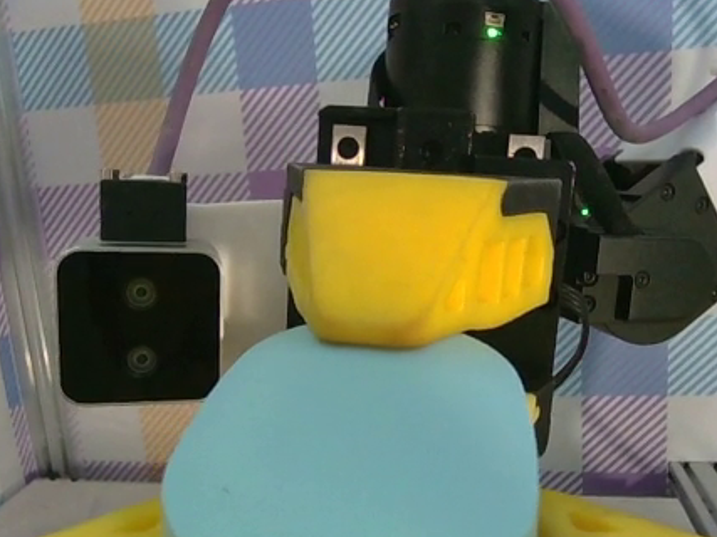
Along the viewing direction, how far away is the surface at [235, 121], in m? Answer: ~0.728 m
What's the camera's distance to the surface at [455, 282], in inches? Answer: ~3.7 in
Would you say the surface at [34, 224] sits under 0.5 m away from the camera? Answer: Nope
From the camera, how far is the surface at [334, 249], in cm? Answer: ~9.7 cm
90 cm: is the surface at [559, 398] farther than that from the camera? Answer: Nope
